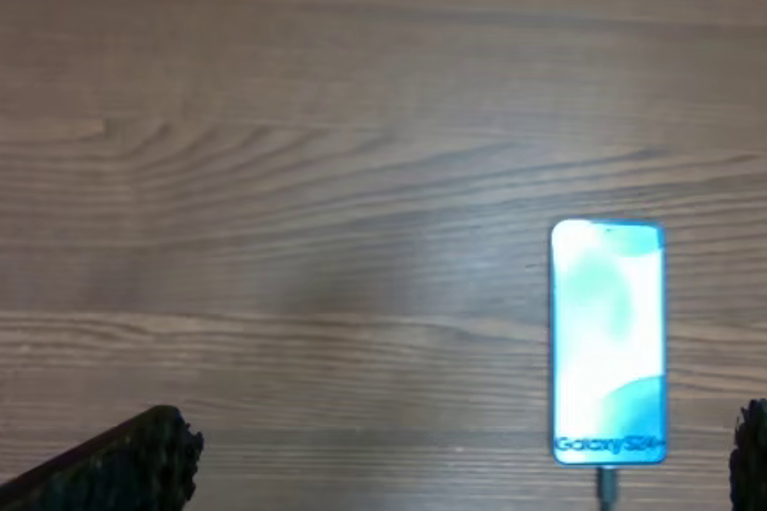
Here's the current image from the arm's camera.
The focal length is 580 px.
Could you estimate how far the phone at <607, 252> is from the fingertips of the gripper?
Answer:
301 mm
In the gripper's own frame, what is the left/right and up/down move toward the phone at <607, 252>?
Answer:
right: 91 mm, down: 105 mm
